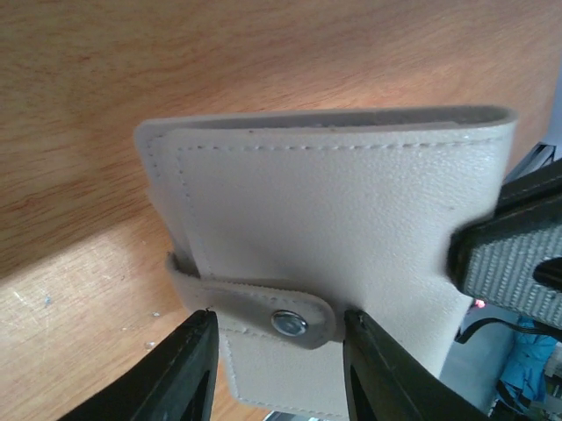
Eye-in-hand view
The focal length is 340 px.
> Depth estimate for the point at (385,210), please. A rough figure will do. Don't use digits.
Seventy-two millimetres.
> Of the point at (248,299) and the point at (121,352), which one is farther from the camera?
The point at (121,352).
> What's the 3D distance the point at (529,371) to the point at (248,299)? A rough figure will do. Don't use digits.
Eight hundred eight millimetres.
